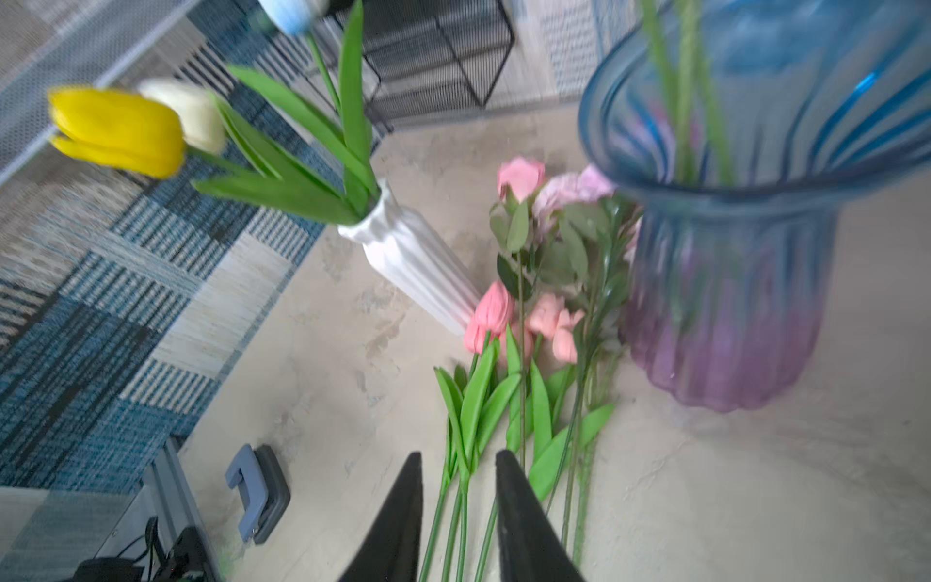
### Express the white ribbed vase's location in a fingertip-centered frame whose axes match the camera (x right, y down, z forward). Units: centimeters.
(-4.3, -7.8, 17.7)

